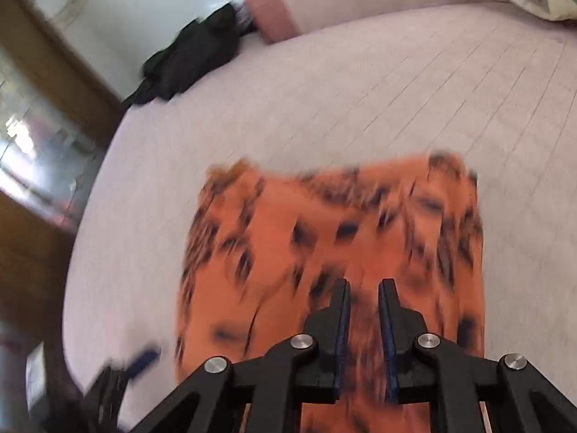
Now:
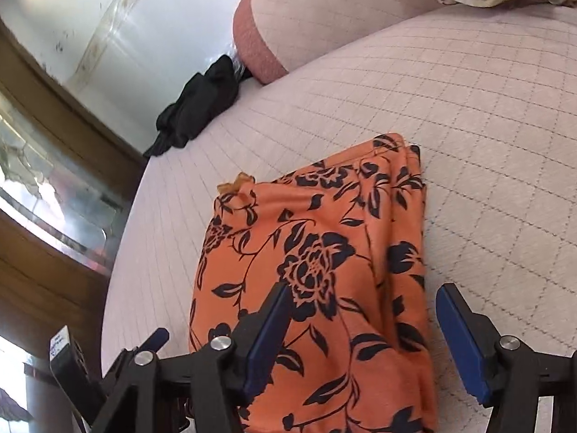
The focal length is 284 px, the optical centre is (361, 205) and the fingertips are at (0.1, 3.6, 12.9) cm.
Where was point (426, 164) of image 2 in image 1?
[480, 200]
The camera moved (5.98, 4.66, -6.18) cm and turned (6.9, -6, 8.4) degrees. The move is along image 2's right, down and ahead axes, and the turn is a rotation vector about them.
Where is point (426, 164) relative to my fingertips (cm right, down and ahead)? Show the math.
In image 1: (480, 200)
Lens distortion: small
Without the rotation = (480, 200) rotated by (-6.9, 6, -8.4) degrees = (517, 214)
Parallax in x = 517 - 426 = 91 px
Pixels from centre = 517 - 361 = 156 px
Depth = (focal length × move right - pixels from centre × move ahead) / parallax = (284 × 5.98 - 156 × (-6.18)) / 91 = (1698.32 - (-964.08)) / 91 = 2662.4 / 91 = 29.3 cm
Right of the camera ≈ 6.9 cm
Down from the camera ≈ -4.3 cm
From the fingertips = (right, down, depth) - fingertips = (6.9, -4.3, 29.3) - (0.1, 3.6, 12.9) = (6.8, -7.9, 16.4) cm
Is that point where the fingertips would close? no
